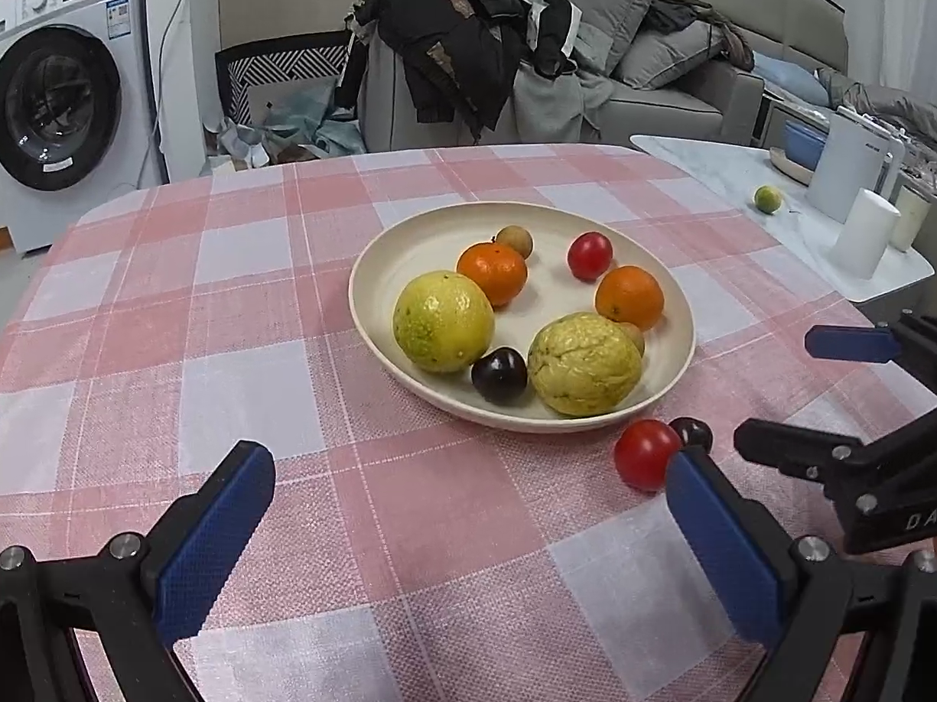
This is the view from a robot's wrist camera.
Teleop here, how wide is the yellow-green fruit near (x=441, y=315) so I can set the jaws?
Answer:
The yellow-green fruit near (x=441, y=315): about 4.5cm.
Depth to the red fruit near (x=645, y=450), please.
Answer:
17.9cm, roughly.
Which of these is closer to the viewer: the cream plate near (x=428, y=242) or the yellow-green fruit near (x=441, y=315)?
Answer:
The yellow-green fruit, by the look of it.
